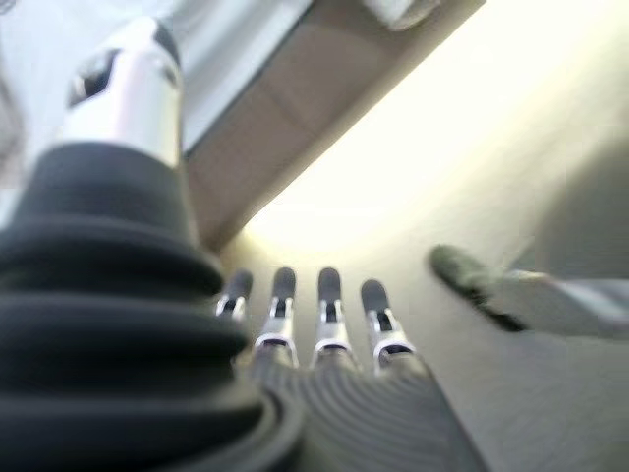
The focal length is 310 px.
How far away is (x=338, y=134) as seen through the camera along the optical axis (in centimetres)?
57.1

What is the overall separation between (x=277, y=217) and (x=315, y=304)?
0.21 metres

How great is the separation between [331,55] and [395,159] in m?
0.24

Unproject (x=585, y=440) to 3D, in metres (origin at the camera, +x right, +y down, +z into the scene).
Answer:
(0.441, 0.341, 0.477)

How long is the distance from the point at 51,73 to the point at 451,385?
2.838 ft

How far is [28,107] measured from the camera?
0.54 m

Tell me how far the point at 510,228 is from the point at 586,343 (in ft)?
0.66

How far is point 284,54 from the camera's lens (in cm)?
54.5

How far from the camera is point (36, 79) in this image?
55.1cm

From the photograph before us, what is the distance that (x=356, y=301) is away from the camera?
2.089ft

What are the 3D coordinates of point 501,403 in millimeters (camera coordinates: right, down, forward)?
(342, 311, 525)

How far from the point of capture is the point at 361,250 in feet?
2.13

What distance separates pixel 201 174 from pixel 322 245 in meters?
0.29

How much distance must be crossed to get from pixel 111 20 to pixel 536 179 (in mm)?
744

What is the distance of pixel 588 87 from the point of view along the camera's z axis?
54.0 cm

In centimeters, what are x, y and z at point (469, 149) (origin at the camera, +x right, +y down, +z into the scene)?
(33.1, -12.6, 59.7)

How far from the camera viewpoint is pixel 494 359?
0.54 m

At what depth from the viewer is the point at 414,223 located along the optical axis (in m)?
0.62
